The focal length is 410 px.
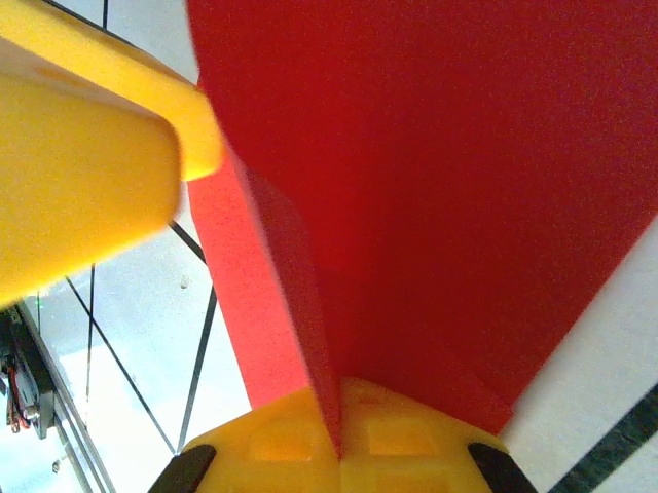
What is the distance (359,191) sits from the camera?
0.262 ft

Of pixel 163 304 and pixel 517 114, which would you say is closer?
pixel 517 114

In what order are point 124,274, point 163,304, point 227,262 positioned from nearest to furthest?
1. point 227,262
2. point 163,304
3. point 124,274

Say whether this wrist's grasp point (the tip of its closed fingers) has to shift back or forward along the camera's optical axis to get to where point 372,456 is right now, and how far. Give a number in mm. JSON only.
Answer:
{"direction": "back", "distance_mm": 33}

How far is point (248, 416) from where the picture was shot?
0.239 feet

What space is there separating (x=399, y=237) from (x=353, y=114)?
2.5 centimetres

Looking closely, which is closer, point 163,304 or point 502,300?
point 502,300

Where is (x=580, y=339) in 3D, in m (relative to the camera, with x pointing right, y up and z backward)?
(0.039, -0.014, -0.062)

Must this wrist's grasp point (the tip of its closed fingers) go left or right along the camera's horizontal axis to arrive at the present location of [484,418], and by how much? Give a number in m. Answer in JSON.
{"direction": "right", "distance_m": 0.027}

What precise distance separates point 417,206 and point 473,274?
0.016m

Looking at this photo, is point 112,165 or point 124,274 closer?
point 112,165

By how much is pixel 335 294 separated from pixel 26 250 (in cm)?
5.6

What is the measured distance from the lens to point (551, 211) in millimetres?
62

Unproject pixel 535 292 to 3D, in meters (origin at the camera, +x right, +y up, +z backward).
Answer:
(0.034, -0.007, -0.066)

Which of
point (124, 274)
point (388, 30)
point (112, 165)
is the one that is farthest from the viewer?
point (124, 274)

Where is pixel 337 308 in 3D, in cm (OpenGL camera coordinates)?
(0.2, -1.2, -8.8)

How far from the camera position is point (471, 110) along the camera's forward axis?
0.218ft

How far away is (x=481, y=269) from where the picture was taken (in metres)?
0.071

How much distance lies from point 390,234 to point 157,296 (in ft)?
0.385

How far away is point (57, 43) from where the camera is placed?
0.254ft

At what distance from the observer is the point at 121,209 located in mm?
52

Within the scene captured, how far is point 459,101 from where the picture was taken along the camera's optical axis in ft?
0.221

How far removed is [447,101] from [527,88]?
1.2cm

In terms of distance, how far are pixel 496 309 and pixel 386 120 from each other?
39mm

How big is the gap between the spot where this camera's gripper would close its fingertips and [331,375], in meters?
0.012

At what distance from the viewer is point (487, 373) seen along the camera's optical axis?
73mm

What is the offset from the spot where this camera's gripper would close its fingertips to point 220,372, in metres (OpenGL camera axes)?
(-0.039, -0.007, -0.045)
